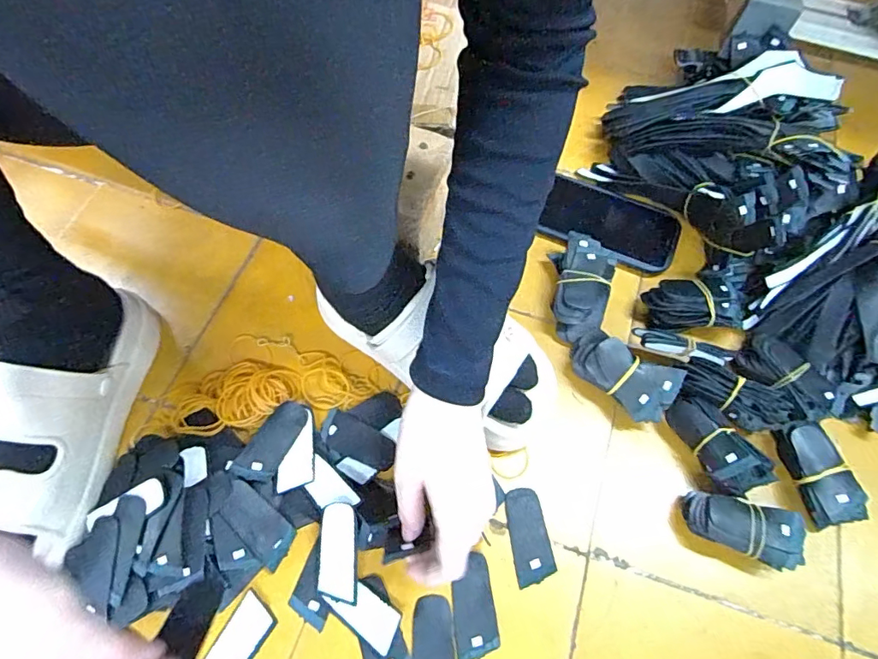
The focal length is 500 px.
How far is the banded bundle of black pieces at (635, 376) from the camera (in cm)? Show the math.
Edges: (570, 351), (674, 401)
Actual size: about 10.6 cm
Size in the image = sqrt((674 - 570)^2 + (401 - 351)^2) = 115 px
Depth = focal length * actual size / size in the image = 500 * 10.6 / 115 = 46.1 cm
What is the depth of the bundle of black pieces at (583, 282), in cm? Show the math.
Edges: (588, 236), (565, 344)
Actual size: about 11.1 cm
Size in the image = sqrt((588 - 565)^2 + (344 - 236)^2) = 110 px
Depth = focal length * actual size / size in the image = 500 * 11.1 / 110 = 50.5 cm
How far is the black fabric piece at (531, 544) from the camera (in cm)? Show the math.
Edges: (518, 488), (539, 583)
Actual size: about 8.1 cm
Size in the image = sqrt((539 - 518)^2 + (583 - 488)^2) = 97 px
Depth = focal length * actual size / size in the image = 500 * 8.1 / 97 = 41.8 cm
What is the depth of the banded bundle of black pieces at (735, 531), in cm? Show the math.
Edges: (681, 513), (804, 543)
Actual size: about 10.4 cm
Size in the image = sqrt((804 - 681)^2 + (543 - 513)^2) = 127 px
Depth = focal length * actual size / size in the image = 500 * 10.4 / 127 = 40.9 cm
